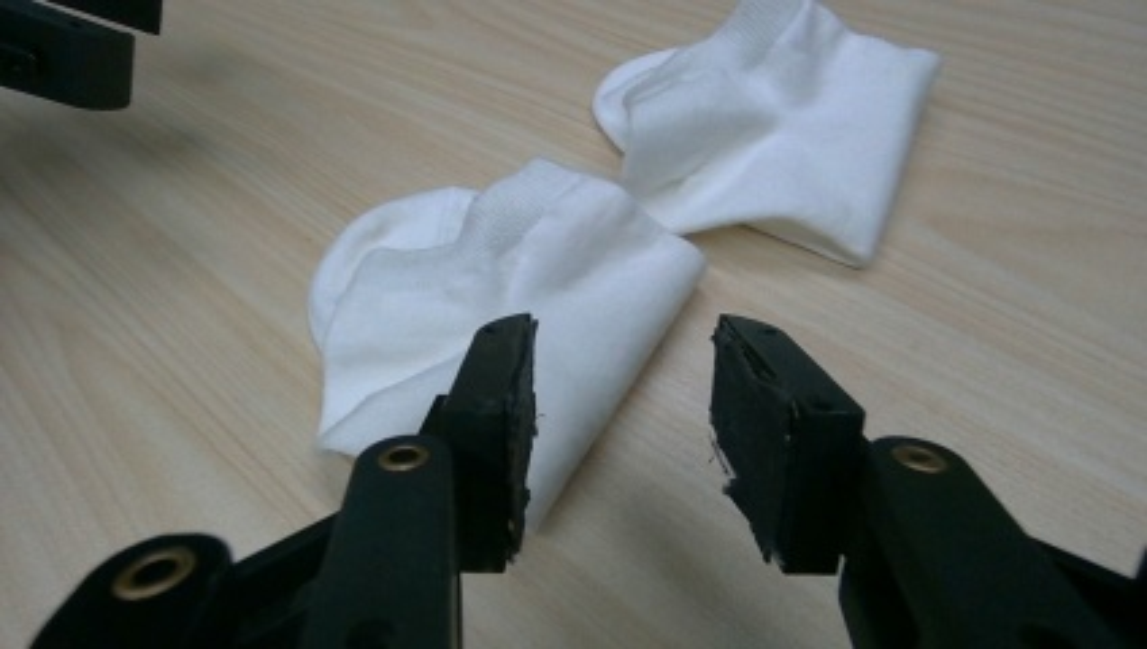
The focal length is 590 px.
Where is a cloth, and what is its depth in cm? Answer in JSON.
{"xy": [758, 120], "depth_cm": 16.9}
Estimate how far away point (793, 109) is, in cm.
17.2
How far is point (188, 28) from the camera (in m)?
0.260
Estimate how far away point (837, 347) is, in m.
0.148
